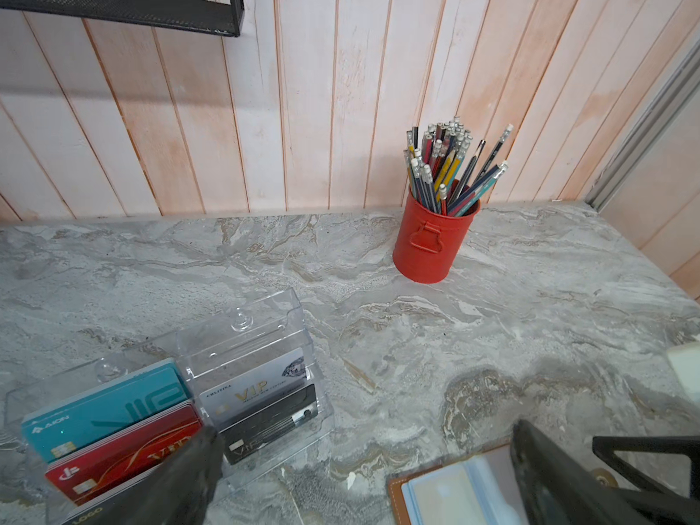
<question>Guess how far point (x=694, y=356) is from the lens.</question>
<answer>16.4 cm</answer>
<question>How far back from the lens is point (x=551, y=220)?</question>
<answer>57.9 cm</answer>
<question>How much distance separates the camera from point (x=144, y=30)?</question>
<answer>36.2 cm</answer>
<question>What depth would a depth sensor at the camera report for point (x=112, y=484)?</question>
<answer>21.8 cm</answer>
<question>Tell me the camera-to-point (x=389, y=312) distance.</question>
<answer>39.3 cm</answer>
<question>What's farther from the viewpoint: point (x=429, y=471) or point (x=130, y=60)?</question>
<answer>Point (x=130, y=60)</answer>
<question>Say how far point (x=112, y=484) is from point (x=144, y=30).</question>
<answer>43.3 cm</answer>
